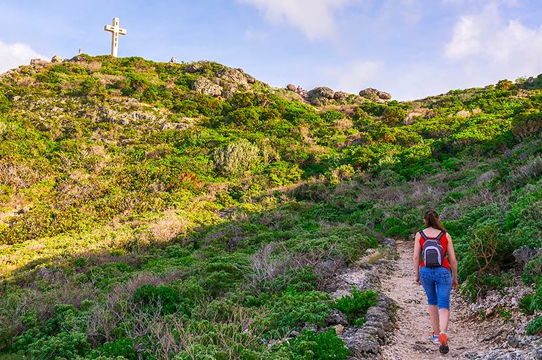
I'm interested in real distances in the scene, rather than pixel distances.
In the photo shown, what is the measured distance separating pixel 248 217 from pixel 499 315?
1104 cm

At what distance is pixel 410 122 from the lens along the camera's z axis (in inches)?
1178

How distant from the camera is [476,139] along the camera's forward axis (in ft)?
70.4

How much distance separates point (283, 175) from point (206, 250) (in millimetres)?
10371

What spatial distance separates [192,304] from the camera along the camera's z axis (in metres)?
6.46

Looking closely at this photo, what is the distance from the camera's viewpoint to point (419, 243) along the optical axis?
4.72m

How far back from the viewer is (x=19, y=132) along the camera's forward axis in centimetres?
2300

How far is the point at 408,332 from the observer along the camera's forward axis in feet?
16.6

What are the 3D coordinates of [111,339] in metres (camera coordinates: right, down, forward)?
(-2.35, 2.35, 5.59)

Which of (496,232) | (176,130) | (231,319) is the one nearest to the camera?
(231,319)

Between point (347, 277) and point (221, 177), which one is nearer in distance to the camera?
point (347, 277)

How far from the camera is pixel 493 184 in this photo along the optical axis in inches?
467

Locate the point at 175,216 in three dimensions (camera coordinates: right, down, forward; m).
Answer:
(-3.76, 1.46, 14.99)

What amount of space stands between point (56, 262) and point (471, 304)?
10761mm

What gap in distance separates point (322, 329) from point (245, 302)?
173 cm

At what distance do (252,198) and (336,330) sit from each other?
13722 millimetres

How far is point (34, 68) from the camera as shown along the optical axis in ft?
118

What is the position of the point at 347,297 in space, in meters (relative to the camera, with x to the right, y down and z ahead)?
(1.14, 1.74, 5.62)

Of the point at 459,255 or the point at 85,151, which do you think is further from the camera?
the point at 85,151

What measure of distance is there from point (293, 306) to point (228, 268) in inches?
119

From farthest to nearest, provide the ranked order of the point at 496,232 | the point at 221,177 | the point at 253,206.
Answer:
the point at 221,177 → the point at 253,206 → the point at 496,232

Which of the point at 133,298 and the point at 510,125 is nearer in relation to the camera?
the point at 133,298

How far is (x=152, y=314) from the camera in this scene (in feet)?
20.8
